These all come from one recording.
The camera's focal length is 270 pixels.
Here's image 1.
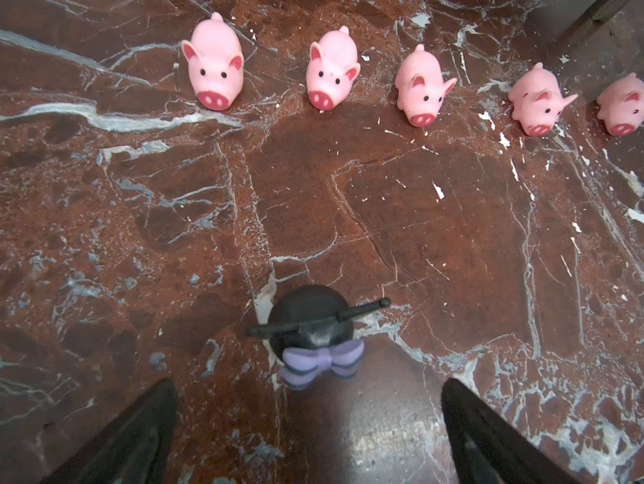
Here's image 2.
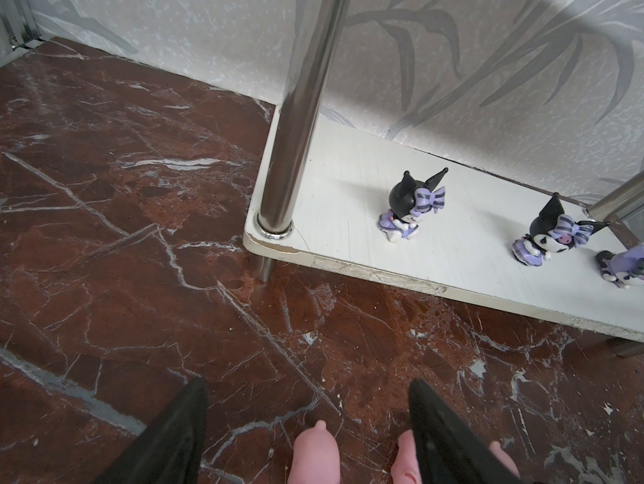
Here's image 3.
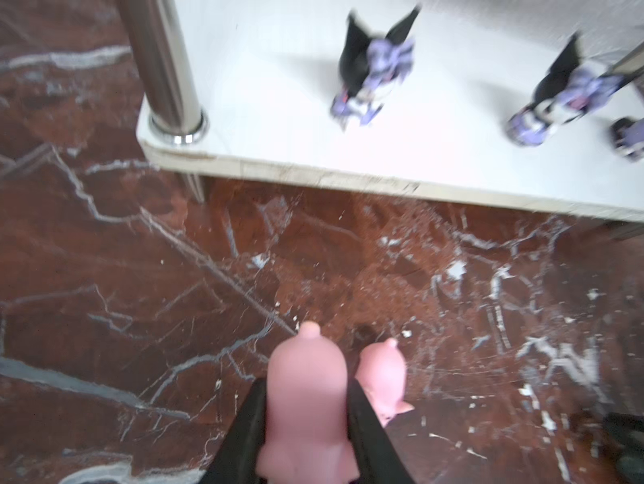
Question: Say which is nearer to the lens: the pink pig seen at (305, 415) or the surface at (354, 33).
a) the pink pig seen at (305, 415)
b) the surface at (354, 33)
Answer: a) the pink pig seen at (305, 415)

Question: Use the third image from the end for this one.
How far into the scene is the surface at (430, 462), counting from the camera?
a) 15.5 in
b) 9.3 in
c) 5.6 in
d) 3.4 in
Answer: c) 5.6 in

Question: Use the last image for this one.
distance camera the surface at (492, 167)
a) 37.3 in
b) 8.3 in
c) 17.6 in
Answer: b) 8.3 in

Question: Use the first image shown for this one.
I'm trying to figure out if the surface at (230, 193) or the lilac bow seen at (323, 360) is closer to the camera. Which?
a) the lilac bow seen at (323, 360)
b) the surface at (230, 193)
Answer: a) the lilac bow seen at (323, 360)

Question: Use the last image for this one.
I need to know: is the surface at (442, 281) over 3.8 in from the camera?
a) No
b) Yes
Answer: b) Yes

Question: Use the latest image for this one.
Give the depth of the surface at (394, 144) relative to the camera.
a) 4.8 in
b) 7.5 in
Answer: b) 7.5 in

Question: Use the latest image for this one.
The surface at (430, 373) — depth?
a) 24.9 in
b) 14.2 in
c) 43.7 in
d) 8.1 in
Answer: d) 8.1 in

